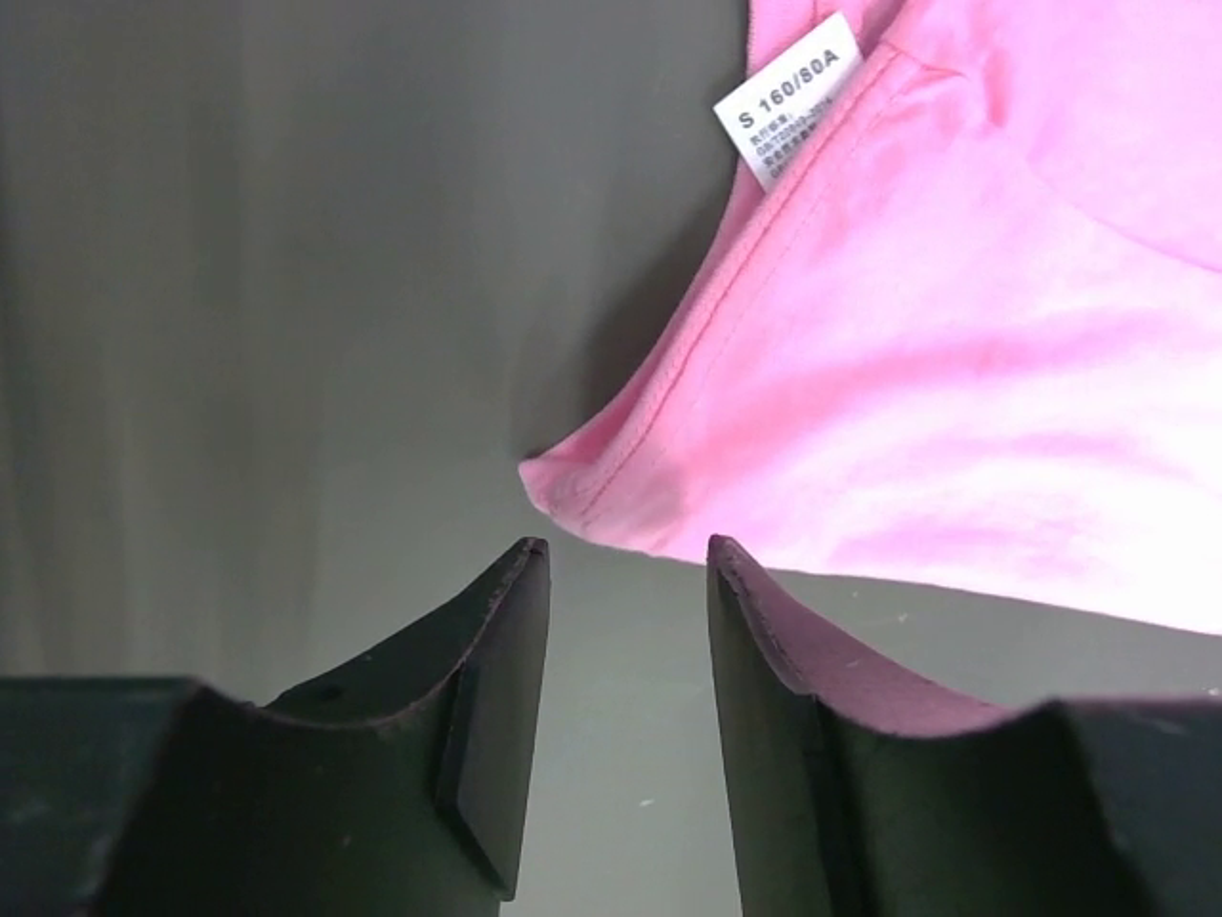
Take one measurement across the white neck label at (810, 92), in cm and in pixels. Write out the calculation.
Actual size ≈ 3.1 cm
Edges: (737, 150), (861, 54)
Size in the image = √((861 − 737)² + (150 − 54)²) = 157 px
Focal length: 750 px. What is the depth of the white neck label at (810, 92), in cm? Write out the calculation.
Distance from the camera = focal length × actual size / size in the image = 750 × 3.1 / 157 = 14.8 cm
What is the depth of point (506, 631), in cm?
9.9
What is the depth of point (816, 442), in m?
0.18
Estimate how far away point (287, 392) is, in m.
0.16
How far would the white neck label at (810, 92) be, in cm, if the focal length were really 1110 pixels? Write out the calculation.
Distance from the camera = focal length × actual size / size in the image = 1110 × 3.1 / 157 = 21.9 cm
